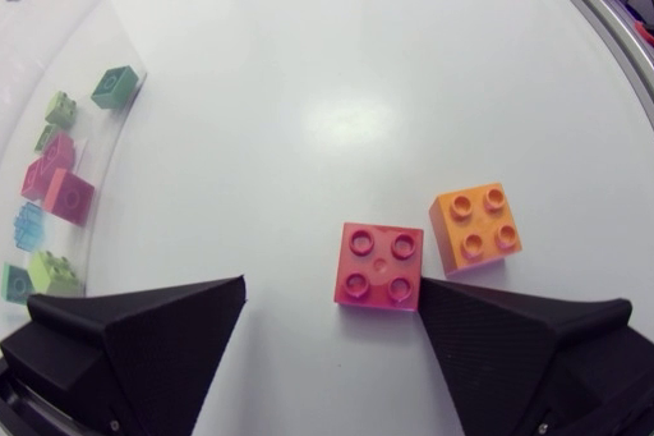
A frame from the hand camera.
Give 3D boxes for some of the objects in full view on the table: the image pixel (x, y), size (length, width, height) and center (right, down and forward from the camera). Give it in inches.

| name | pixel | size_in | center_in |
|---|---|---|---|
| orange toy brick | [473, 226] | [1.3, 1.2, 0.9] | [2.4, 0.2, 4.4] |

